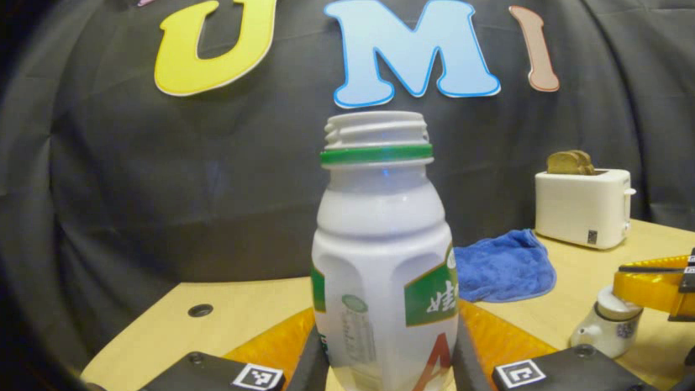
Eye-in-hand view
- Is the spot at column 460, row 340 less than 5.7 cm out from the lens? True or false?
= False.
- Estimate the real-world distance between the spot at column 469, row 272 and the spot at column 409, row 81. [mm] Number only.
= 362
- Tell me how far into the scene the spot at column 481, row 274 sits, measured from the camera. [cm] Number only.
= 32.3
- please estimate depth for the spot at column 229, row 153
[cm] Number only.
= 40.3
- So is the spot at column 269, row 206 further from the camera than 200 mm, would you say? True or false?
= True.
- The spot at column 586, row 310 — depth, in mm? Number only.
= 191
